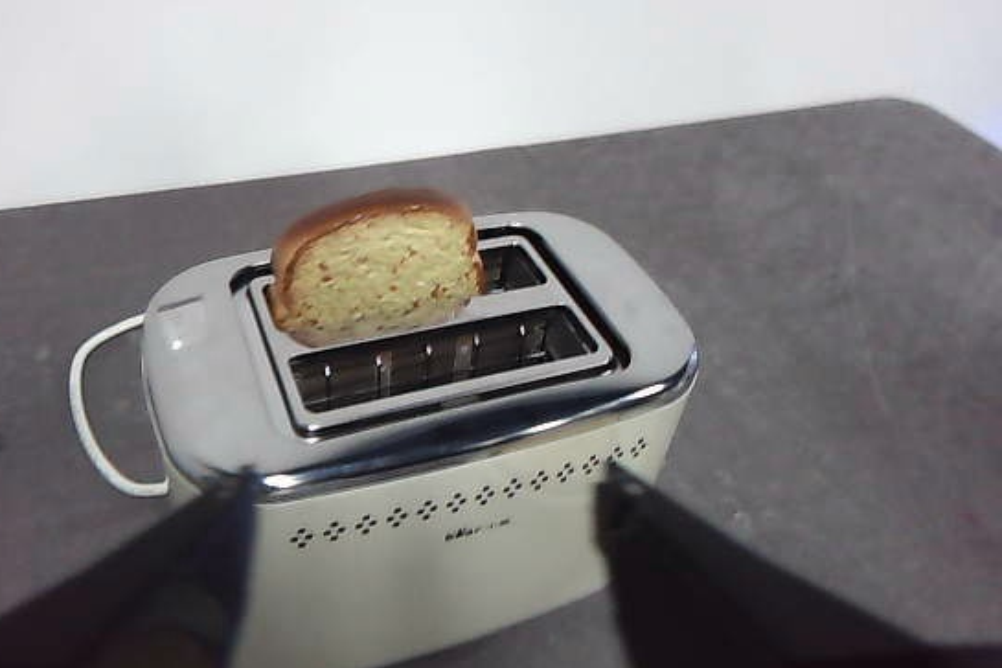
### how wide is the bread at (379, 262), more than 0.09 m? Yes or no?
No.

